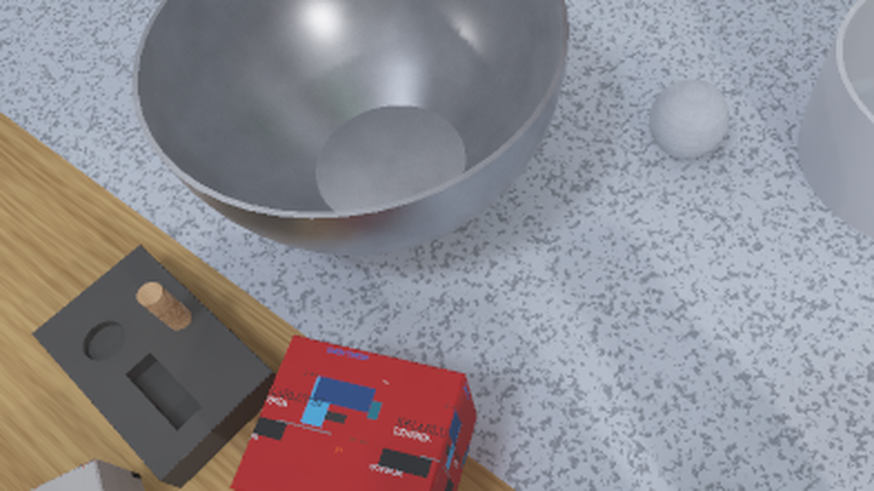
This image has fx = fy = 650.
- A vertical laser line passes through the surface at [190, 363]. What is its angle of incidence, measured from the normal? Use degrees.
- 0 degrees
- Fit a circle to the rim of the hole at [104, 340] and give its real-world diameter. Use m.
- 0.020 m
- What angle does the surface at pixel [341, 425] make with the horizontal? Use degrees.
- 0 degrees
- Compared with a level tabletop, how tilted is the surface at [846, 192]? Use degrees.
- 83 degrees
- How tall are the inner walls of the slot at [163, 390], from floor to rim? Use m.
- 0.008 m
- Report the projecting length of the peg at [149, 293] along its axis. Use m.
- 0.027 m
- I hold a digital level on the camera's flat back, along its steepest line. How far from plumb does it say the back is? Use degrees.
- 58 degrees
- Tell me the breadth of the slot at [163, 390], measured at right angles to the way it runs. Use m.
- 0.014 m
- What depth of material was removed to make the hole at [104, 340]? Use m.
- 0.005 m
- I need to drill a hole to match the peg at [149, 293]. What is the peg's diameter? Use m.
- 0.011 m
